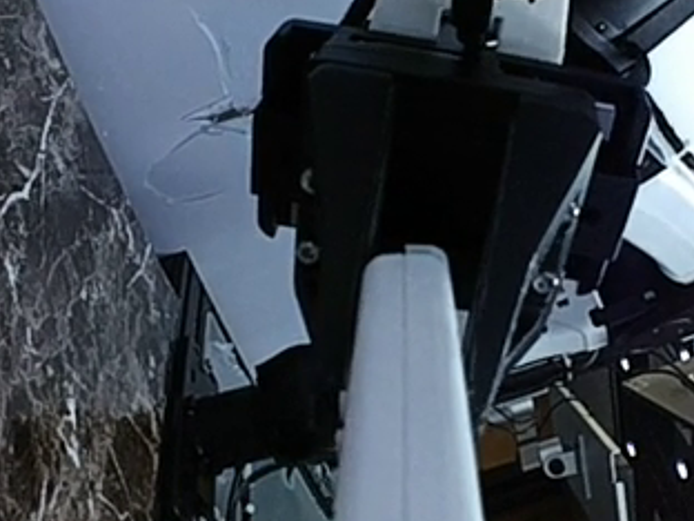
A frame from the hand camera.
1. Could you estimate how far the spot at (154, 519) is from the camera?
Roughly 0.50 meters
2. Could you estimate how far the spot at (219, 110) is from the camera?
Roughly 0.68 meters
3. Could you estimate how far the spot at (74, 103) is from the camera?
Roughly 0.57 meters
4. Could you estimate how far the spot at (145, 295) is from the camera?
Roughly 0.62 meters
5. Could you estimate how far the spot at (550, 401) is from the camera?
Roughly 0.93 meters
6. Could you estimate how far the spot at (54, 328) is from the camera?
Roughly 0.45 meters
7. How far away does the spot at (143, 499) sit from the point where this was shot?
Roughly 0.49 meters
